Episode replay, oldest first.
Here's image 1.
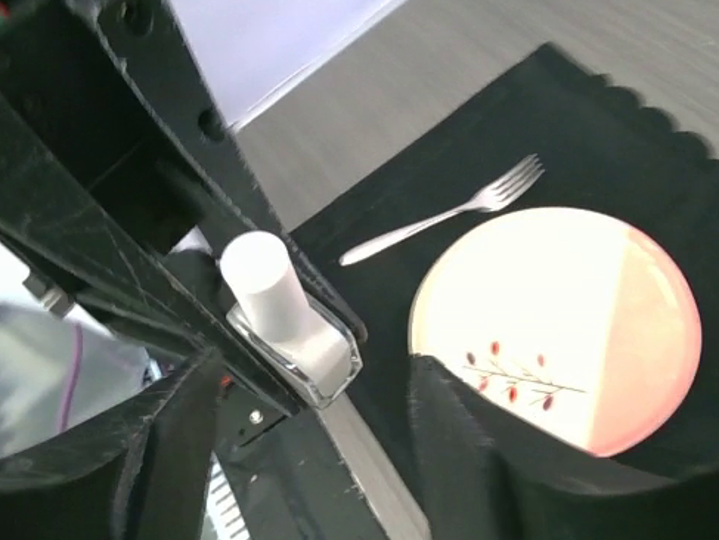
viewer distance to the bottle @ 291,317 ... 5.7 in
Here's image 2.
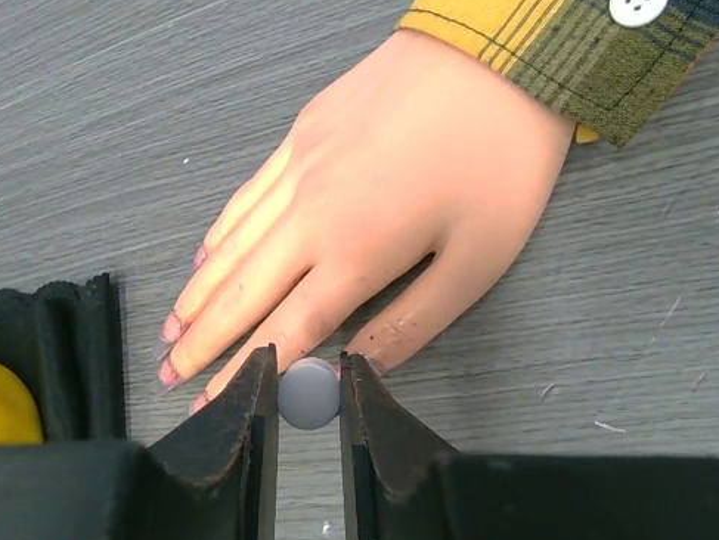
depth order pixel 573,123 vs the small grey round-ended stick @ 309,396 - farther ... Pixel 573,123
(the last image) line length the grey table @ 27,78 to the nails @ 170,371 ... 7.0 in
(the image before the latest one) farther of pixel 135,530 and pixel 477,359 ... Pixel 477,359
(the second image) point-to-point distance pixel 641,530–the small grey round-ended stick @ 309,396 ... 3.9 in
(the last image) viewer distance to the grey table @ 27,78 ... 10.9 in
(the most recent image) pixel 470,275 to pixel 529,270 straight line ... 1.0 in
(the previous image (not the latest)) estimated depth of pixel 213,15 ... 25.3 in
